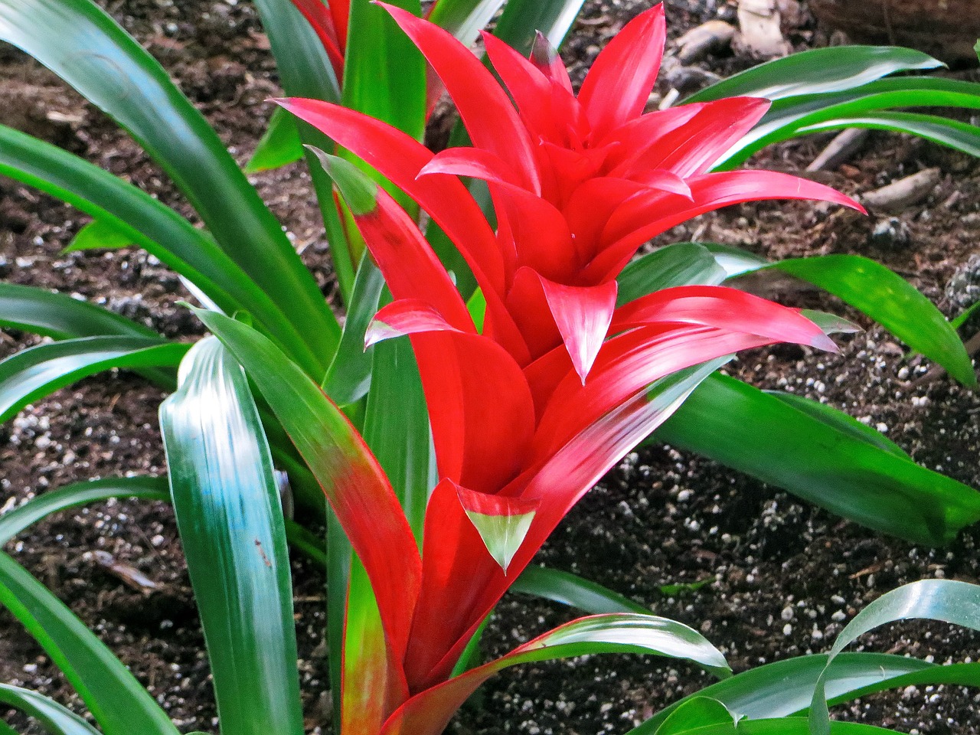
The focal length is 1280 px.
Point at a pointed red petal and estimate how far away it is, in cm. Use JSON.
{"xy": [553, 508], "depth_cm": 37.4}
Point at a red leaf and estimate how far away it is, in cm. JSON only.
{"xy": [405, 177], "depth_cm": 35.8}
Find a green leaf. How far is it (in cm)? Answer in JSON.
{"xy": [818, 72], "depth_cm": 55.0}
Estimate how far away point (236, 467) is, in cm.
42.0
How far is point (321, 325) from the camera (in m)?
0.587
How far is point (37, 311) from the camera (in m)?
0.540
